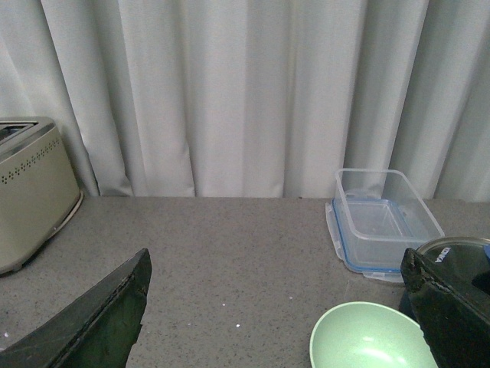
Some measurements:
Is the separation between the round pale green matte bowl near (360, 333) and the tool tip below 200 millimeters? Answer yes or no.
no
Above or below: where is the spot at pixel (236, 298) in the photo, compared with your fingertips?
below
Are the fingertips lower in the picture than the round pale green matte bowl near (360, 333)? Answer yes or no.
no
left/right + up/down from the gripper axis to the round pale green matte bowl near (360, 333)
right by 126 millimeters / down by 256 millimeters
